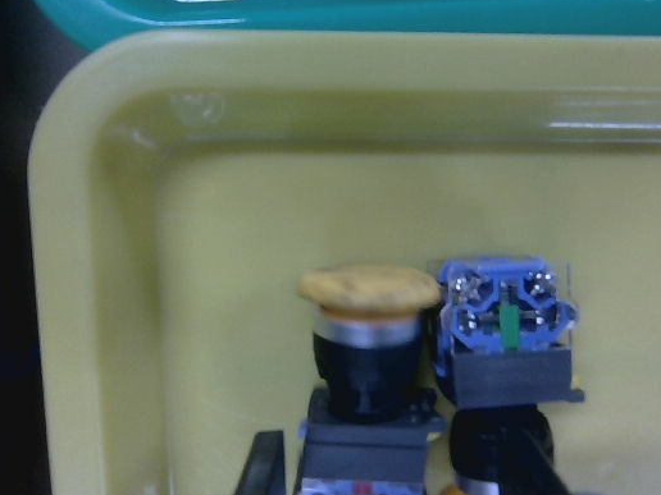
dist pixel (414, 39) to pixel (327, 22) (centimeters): 3
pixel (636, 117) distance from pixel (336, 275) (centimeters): 10
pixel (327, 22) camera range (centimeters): 16
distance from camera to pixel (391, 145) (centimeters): 18
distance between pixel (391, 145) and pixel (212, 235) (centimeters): 6
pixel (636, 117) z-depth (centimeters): 16
